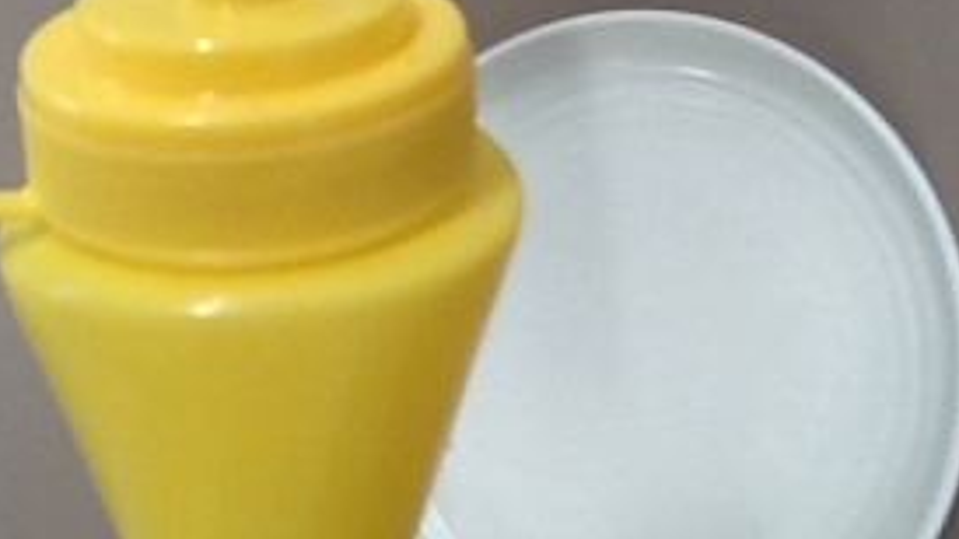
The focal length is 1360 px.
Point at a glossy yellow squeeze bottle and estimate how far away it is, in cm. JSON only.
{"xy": [257, 271], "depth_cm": 9.9}
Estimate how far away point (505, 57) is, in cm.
41.3
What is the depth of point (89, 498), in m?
0.49
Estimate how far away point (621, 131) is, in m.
0.40
